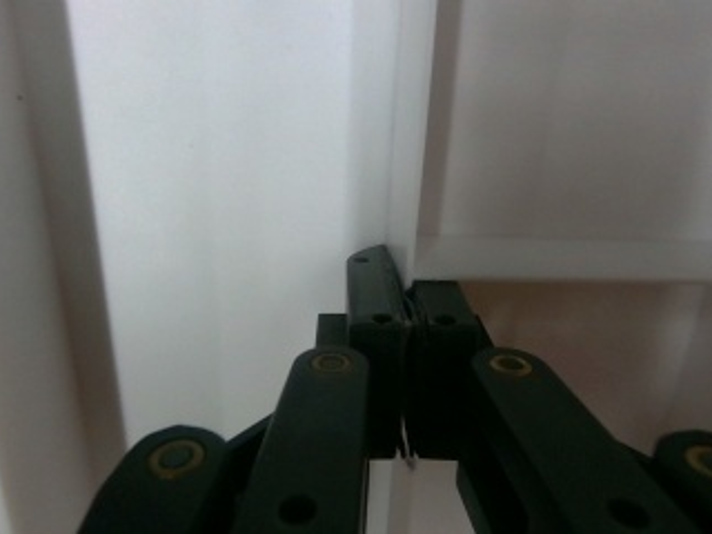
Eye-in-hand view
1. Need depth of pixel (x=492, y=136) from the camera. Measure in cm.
Estimated at 14.6 cm.
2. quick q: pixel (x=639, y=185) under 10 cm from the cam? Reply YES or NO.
NO
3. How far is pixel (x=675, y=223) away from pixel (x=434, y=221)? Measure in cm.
Looks like 8.1 cm.
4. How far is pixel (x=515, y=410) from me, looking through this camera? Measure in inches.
Its depth is about 2.6 in.
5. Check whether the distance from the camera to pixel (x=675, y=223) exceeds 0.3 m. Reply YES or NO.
NO
